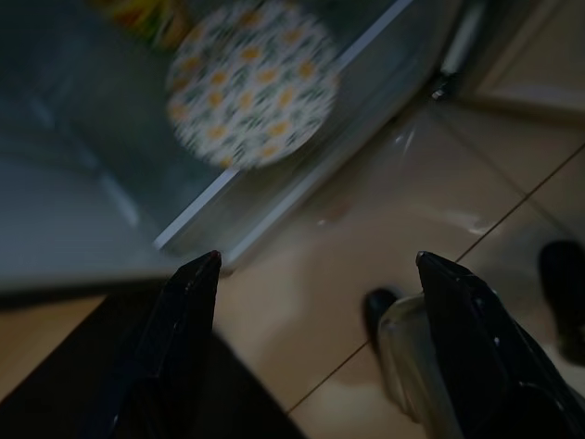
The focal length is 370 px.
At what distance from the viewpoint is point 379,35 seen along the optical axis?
0.899 ft

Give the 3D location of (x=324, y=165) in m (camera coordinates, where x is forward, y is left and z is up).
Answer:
(0.462, -0.038, 0.067)

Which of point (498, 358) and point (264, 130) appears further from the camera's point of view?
point (264, 130)

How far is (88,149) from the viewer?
0.310 metres

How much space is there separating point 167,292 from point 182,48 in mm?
259

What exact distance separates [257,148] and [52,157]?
14.9 centimetres

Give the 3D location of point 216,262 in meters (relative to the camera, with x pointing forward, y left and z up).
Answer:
(0.107, 0.022, -0.012)

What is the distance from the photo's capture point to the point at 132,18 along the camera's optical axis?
24.4cm

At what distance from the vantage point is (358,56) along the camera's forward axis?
0.899ft

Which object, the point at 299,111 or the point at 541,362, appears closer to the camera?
the point at 541,362

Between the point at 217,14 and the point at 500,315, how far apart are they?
0.963 ft

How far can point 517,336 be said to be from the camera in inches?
2.83

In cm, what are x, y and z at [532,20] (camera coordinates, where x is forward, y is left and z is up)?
(28.2, -18.2, 15.1)

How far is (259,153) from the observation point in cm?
27.2

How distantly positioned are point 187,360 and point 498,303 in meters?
0.067

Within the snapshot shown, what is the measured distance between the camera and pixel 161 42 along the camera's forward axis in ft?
0.910

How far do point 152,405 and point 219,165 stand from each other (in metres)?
0.228

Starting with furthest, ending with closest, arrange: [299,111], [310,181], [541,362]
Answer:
[310,181], [299,111], [541,362]

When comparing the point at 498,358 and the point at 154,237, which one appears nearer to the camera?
the point at 498,358

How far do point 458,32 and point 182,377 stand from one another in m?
0.401

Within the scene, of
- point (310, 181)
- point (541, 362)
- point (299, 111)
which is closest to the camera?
point (541, 362)

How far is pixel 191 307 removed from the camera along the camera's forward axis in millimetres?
81

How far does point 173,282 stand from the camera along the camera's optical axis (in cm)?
8.6
